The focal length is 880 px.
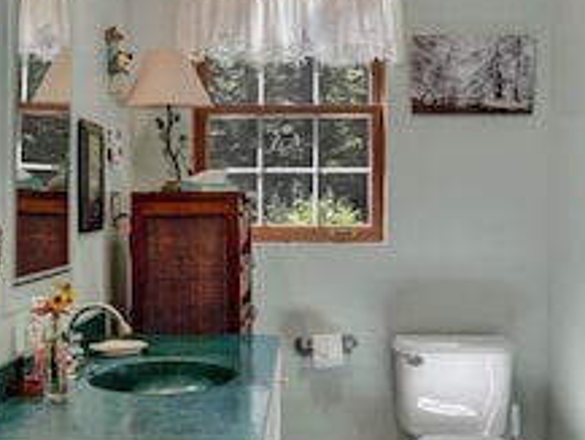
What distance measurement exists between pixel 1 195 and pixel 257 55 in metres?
1.67

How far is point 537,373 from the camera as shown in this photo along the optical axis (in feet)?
11.4

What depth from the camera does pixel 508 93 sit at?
342 centimetres

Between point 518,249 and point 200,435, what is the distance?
2.18m

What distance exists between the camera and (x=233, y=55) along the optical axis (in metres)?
3.42

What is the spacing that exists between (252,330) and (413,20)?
4.41 ft

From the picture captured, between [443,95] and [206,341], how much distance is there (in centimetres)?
139

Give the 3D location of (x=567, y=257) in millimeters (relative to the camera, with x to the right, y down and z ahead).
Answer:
(994, 139, 3239)

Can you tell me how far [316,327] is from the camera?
11.4 feet

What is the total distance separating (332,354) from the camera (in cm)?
337

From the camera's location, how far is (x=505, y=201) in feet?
11.3

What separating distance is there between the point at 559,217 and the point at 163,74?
5.10 ft

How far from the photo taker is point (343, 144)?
3511 millimetres

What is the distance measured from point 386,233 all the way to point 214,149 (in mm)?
759

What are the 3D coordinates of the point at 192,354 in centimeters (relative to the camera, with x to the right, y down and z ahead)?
(-28, 38, 249)

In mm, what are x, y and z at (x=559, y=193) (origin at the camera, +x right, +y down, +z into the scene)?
(996, -99, 3345)

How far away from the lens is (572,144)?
3177 millimetres

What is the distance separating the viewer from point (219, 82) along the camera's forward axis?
3517 mm
